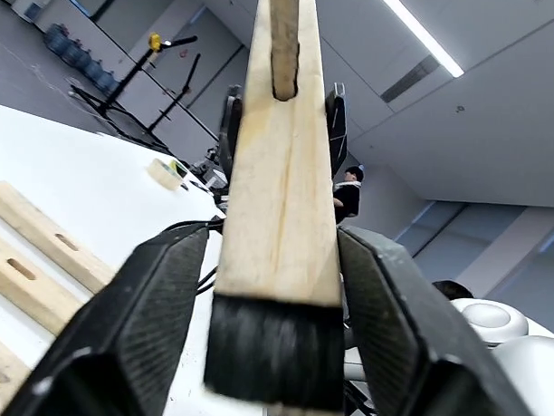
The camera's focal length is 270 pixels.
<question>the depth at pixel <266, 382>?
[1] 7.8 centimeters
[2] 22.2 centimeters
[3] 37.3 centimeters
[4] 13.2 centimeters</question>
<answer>[1]</answer>
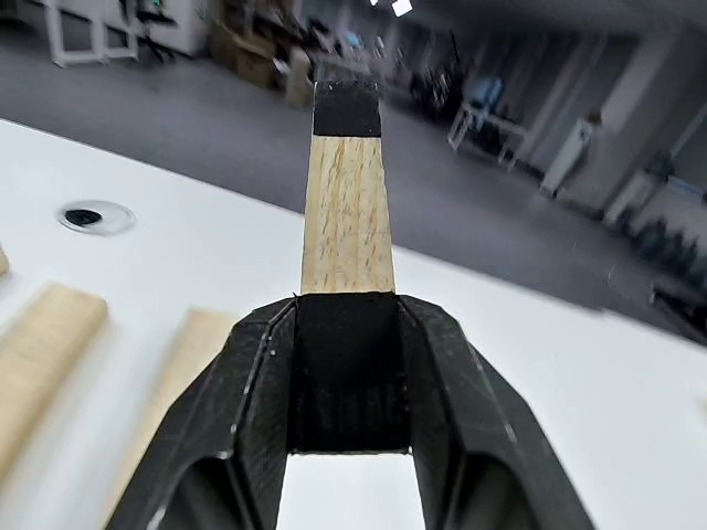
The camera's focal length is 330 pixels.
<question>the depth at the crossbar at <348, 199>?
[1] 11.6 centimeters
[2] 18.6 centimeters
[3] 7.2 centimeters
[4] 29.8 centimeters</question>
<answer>[1]</answer>
